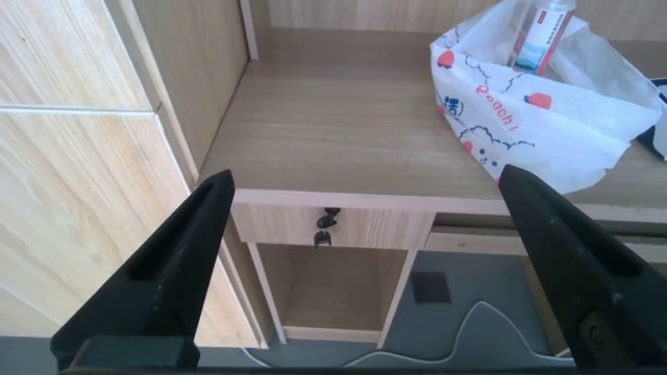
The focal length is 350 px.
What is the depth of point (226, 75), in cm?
51.8
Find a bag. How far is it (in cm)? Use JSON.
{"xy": [534, 123], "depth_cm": 39.7}
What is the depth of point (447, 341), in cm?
98.0
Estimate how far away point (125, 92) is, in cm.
33.1
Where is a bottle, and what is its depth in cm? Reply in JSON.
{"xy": [532, 45], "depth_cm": 49.0}
